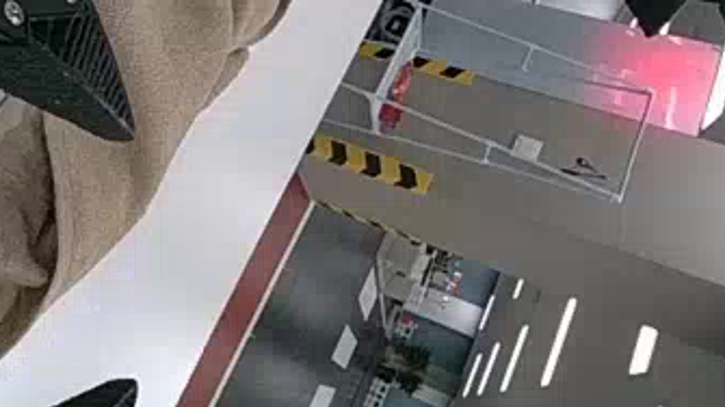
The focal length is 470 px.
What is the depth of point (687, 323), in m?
2.373
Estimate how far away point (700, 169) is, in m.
2.103
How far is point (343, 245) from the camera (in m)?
4.741
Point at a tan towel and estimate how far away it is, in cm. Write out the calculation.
Position in the image: (46, 191)
Endpoints: (2, 104), (136, 221)
Span in pixels = sqrt((136 - 2)**2 + (221 - 104)**2) = 178 px
Actual span ~ 10.2 cm
Distance from the camera = focal length * actual span / span in pixels = 470 * 10.2 / 178 = 26.9 cm
